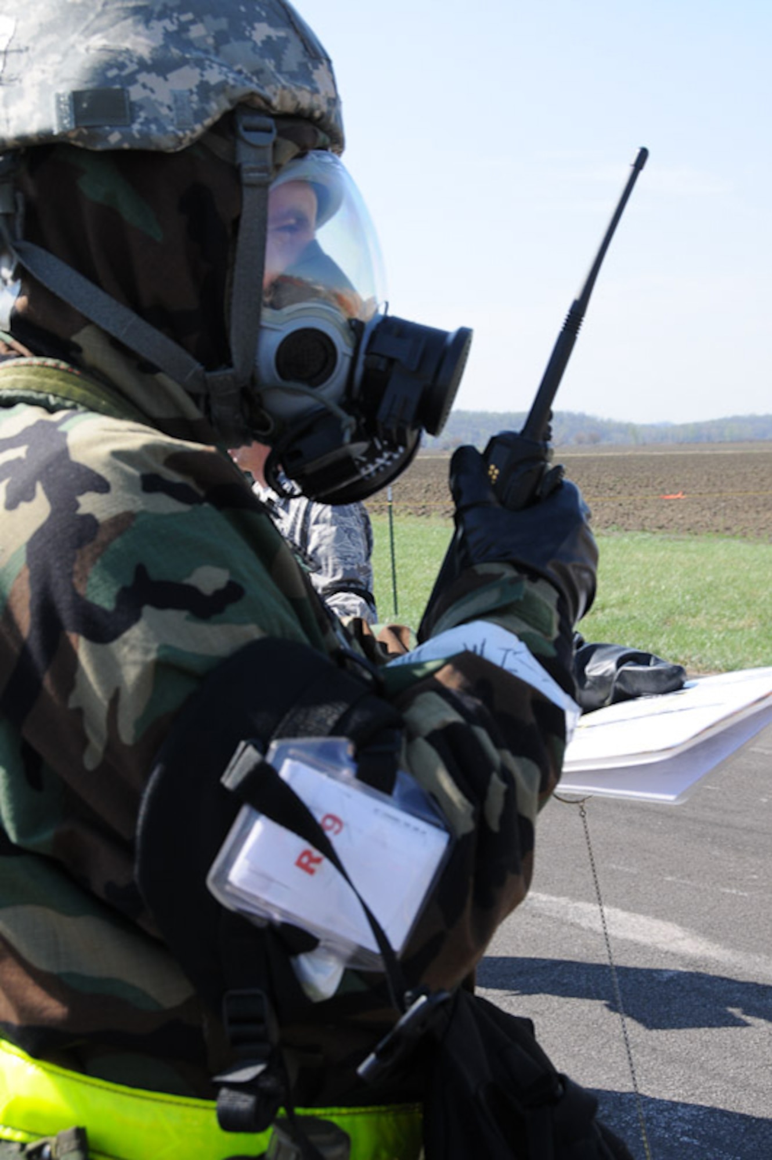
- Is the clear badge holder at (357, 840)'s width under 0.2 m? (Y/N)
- Y
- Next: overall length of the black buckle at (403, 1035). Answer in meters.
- 0.065 m
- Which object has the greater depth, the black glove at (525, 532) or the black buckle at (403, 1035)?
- The black glove
